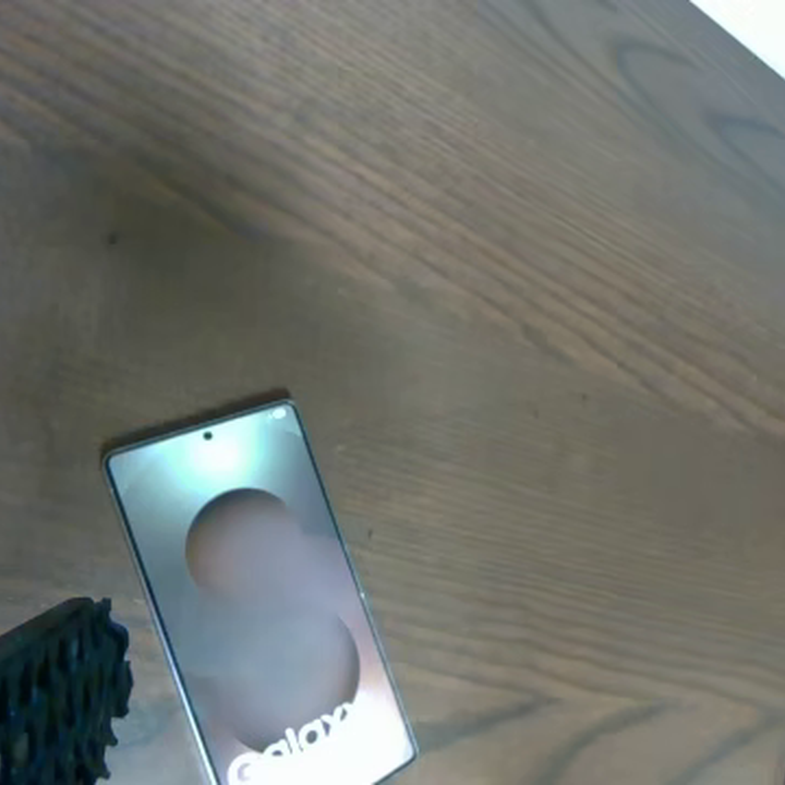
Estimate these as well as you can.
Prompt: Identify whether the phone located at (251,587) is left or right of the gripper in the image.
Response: Left.

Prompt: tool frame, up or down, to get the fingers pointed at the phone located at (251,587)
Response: Down.

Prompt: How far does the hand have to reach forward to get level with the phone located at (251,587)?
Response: 14.5 centimetres.

